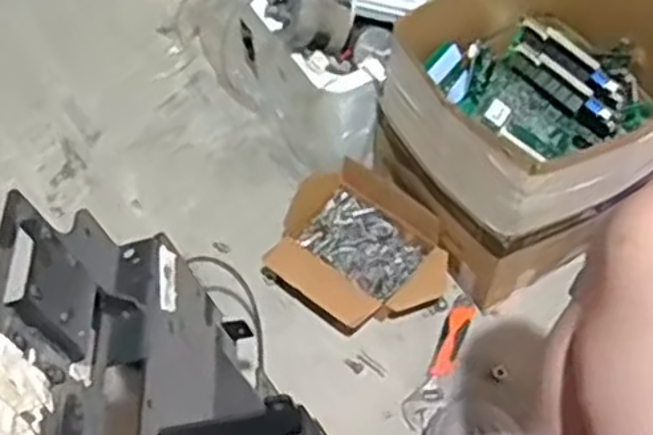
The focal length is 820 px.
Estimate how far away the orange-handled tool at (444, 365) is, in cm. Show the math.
Edge pixels: (471, 302), (411, 429)
Real span parallel to the image plane ~ 17.2 cm
Apparent span = sqrt((471 - 411)**2 + (429 - 302)**2) = 140 px
Distance = focal length * real span / apparent span = 820 * 17.2 / 140 = 100.7 cm
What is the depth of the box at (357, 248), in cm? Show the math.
Edge pixels: (296, 192), (442, 300)
Real span parallel to the image plane ~ 23.5 cm
Apparent span = sqrt((442 - 296)**2 + (300 - 192)**2) = 182 px
Distance = focal length * real span / apparent span = 820 * 23.5 / 182 = 105.9 cm
